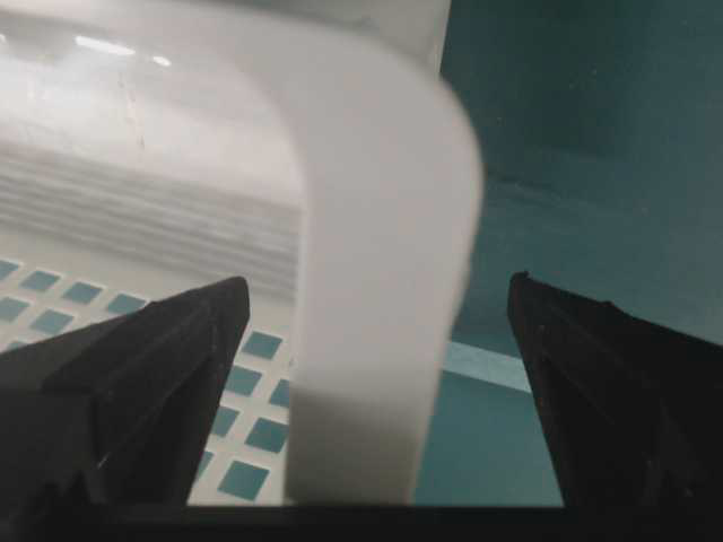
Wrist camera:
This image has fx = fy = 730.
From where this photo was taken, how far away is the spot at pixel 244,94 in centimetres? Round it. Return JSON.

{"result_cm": 21}

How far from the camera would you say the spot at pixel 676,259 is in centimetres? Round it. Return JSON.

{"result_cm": 22}

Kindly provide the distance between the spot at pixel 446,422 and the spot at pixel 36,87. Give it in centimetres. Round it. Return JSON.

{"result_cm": 19}

